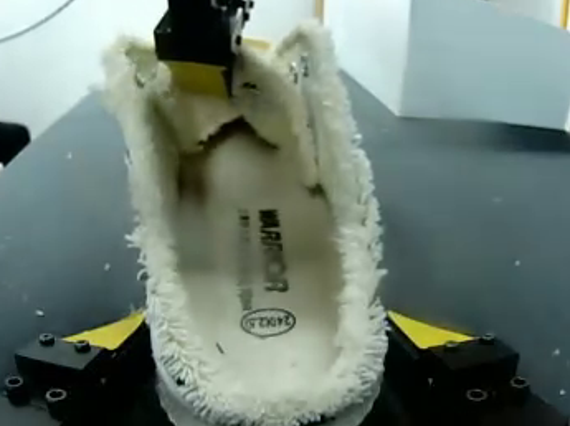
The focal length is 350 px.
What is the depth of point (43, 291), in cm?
13.9
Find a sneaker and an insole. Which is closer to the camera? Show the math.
Sneaker: pixel (278, 329), depth ≈ 10.5 cm
Insole: pixel (256, 250), depth ≈ 13.8 cm
Depths: 10.5 < 13.8
Closer to the camera: sneaker
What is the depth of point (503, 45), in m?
0.298
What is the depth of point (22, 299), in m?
0.133
